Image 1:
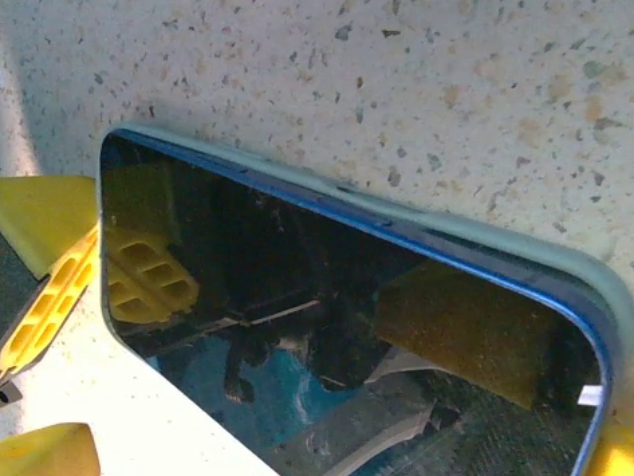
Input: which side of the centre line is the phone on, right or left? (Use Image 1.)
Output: right
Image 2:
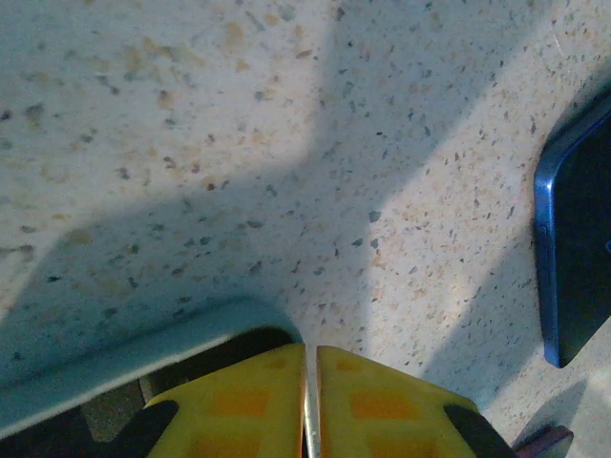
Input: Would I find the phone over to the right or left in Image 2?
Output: right
